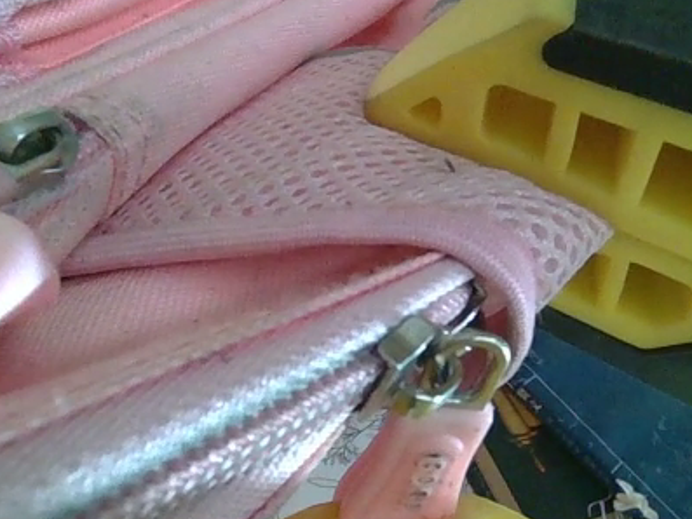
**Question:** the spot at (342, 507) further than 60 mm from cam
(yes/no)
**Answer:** yes

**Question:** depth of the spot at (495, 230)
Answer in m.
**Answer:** ~0.076 m

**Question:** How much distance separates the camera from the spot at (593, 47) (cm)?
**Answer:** ~7.5 cm

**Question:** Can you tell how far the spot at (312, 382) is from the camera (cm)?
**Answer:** ~6.2 cm

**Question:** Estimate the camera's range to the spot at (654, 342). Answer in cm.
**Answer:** ~9.3 cm

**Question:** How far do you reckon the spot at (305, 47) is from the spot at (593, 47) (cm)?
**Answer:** ~6.8 cm

